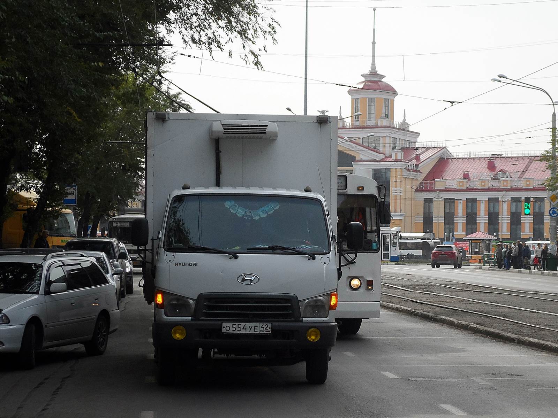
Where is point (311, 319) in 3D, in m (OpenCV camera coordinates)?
(0.33, 1.13, 8.30)

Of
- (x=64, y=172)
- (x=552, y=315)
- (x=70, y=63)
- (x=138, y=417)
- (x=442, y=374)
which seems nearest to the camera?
(x=138, y=417)

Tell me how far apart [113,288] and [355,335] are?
4.35 metres

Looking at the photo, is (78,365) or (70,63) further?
(70,63)

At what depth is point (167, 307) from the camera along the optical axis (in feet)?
27.0

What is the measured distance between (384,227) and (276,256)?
60148mm

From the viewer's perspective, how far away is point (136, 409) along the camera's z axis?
7488 millimetres

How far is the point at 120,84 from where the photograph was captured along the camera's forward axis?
2138cm

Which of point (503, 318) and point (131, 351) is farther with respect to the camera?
point (503, 318)

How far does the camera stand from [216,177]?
31.4 feet

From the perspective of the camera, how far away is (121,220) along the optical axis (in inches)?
1753

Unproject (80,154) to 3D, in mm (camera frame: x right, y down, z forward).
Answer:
(-5556, -1520, 22797)

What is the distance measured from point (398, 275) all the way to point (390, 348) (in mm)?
26074

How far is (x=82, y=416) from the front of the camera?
7.21 m

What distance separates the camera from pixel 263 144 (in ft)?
31.7

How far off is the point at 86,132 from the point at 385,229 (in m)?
46.0

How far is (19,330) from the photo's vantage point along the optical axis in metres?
9.66

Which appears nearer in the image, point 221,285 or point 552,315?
point 221,285

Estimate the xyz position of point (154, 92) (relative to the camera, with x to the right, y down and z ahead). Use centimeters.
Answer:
(-531, -498, 3472)

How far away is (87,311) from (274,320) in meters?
4.08

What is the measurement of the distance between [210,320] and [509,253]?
46.0 metres

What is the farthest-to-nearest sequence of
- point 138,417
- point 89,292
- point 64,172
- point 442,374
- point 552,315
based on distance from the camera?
point 64,172, point 552,315, point 89,292, point 442,374, point 138,417

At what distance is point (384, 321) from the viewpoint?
54.9 feet
